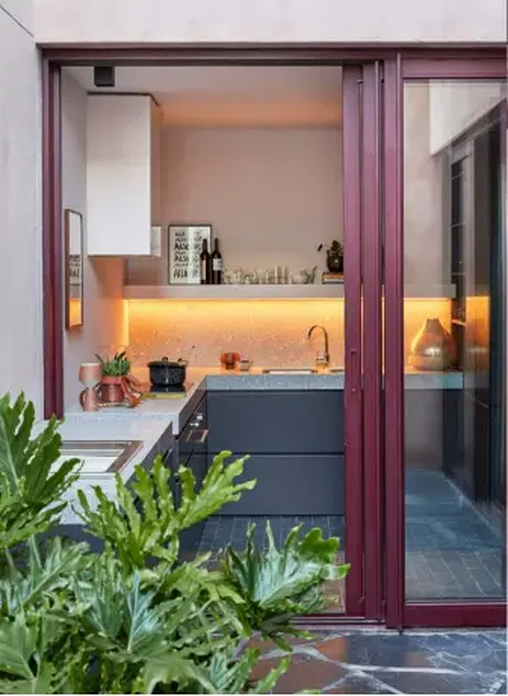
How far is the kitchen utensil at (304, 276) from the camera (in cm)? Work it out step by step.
Edges: (291, 276), (316, 276)
Real size ~ 17.9 cm
Size in the image = 316 - 291 = 25 px
Focal length ~ 950 px
Depth = focal length * real size / size in the image = 950 * 17.9 / 25 = 680.2 cm
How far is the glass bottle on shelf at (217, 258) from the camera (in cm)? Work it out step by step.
Edges: (216, 237), (216, 284)
Real size ~ 34.6 cm
Size in the image = 284 - 237 = 47 px
Depth = focal length * real size / size in the image = 950 * 34.6 / 47 = 699.4 cm
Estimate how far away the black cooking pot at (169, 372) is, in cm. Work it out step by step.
Edges: (148, 371), (186, 371)
Real size ~ 22.4 cm
Size in the image = 186 - 148 = 38 px
Depth = focal length * real size / size in the image = 950 * 22.4 / 38 = 560.0 cm
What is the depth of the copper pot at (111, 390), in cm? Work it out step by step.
Edges: (111, 376), (111, 404)
Real size ~ 14.8 cm
Size in the image = 404 - 376 = 28 px
Depth = focal length * real size / size in the image = 950 * 14.8 / 28 = 502.1 cm
